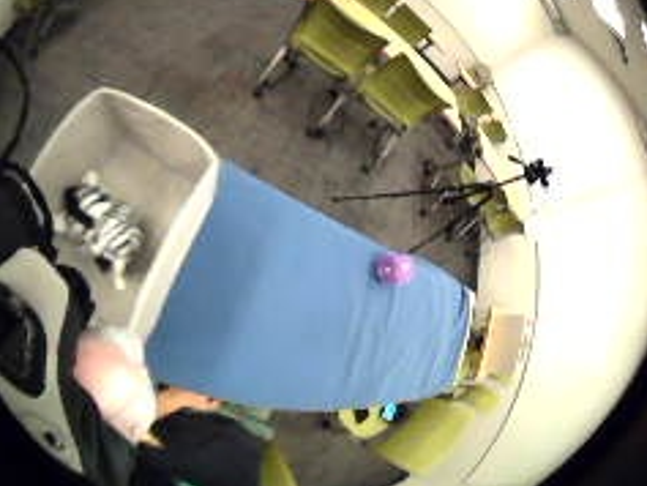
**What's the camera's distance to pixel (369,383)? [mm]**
541 mm or so.

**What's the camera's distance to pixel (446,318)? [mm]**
776 mm or so.

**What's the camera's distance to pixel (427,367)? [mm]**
683 mm or so.

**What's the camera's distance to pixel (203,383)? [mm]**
313 mm or so.

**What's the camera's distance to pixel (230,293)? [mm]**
371 mm or so.

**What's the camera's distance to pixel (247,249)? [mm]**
401 mm or so.

